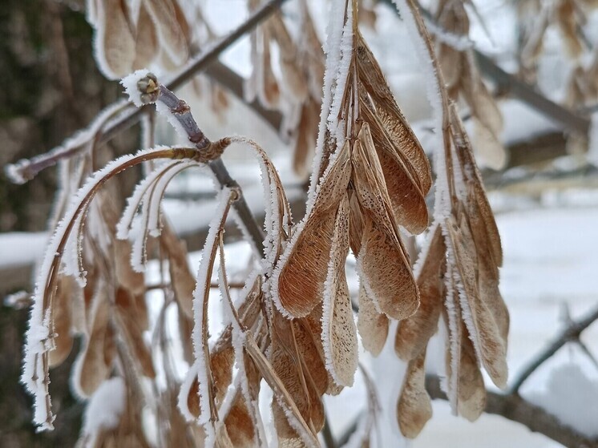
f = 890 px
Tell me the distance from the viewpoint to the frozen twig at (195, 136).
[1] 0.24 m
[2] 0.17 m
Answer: 2
